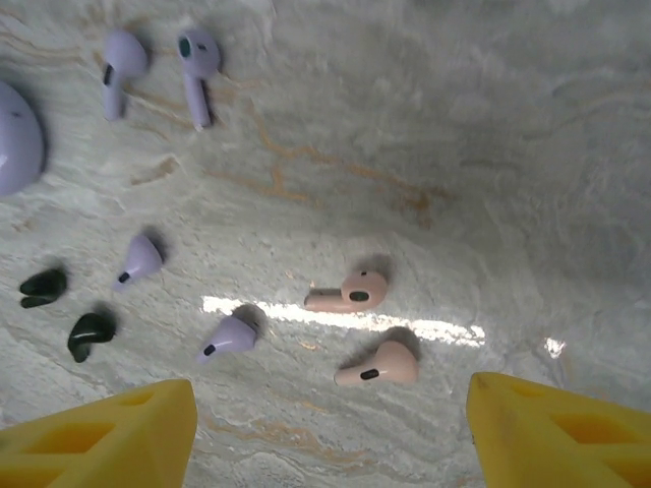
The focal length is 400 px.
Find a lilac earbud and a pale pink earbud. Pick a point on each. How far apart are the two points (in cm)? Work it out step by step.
Lilac earbud: at (125, 56), depth ≈ 13.7 cm
Pale pink earbud: at (364, 289), depth ≈ 12.9 cm
Difference across the image ≈ 11.5 cm
Depth difference = 13.7 − 12.9 = 0.8 cm
Straight-line distance = √(difference across the image² + depth difference²) = √(11.5² + 0.8²) = 11.5 cm
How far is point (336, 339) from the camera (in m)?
0.15
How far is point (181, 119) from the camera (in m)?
0.15
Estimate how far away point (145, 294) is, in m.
0.17
